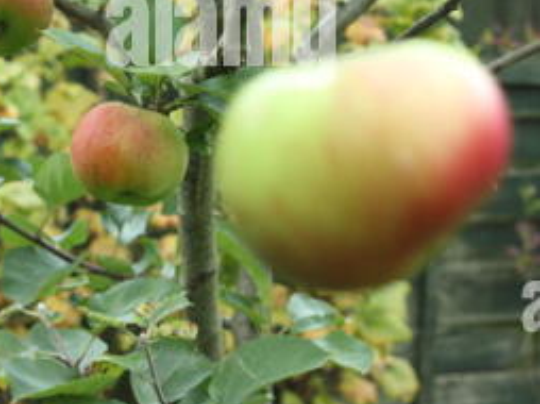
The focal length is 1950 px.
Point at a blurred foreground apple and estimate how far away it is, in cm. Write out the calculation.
Position in the image: (362, 160)
Endpoints: (230, 213), (504, 105)
Size in pixels = sqrt((504 - 230)^2 + (213 - 105)^2) = 295 px
Actual size ≈ 7.9 cm
Depth = focal length * actual size / size in pixels = 1950 * 7.9 / 295 = 52.2 cm
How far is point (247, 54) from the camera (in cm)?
103.1
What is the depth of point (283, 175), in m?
0.53
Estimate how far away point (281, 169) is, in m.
0.53
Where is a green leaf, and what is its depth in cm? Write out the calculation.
Position in the image: (262, 368)
Endpoints: (211, 392), (317, 345)
Size in pixels = sqrt((317 - 211)^2 + (392 - 345)^2) = 116 px
Actual size ≈ 6.5 cm
Depth = focal length * actual size / size in pixels = 1950 * 6.5 / 116 = 109.3 cm
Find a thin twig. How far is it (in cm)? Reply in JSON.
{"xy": [24, 232], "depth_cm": 129.6}
